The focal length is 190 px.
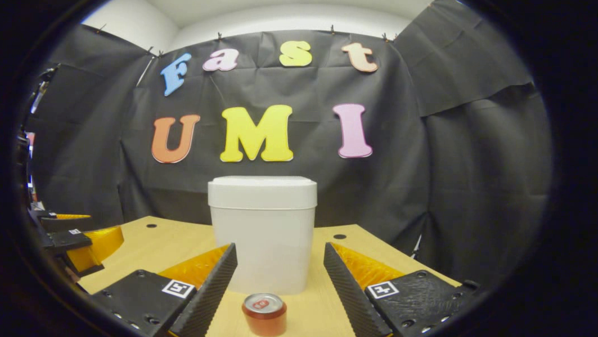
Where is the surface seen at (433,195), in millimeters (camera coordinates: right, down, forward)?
(688, 155, 712)

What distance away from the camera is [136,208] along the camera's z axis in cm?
71.9

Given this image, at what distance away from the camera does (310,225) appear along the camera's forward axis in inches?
12.02

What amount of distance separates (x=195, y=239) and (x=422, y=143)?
1149 mm

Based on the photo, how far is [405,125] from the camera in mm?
779

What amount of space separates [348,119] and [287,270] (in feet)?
2.40

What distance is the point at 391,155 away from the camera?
0.79 metres

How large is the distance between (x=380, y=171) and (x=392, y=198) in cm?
16.7

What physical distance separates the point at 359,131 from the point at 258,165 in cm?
49.7

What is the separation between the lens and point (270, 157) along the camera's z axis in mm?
804

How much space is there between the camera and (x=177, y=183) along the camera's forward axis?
76.2 centimetres

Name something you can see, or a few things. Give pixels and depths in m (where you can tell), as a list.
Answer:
- red pop can (264, 314)
- white plastic desktop bin (262, 235): 0.290 m

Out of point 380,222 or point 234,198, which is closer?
point 234,198

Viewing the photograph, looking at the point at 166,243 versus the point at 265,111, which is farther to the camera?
the point at 265,111

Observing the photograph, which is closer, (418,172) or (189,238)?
(189,238)

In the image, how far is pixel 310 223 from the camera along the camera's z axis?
1.001 ft

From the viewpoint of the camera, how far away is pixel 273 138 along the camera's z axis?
0.80 meters

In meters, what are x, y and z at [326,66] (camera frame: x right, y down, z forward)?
(0.160, -0.628, 0.832)
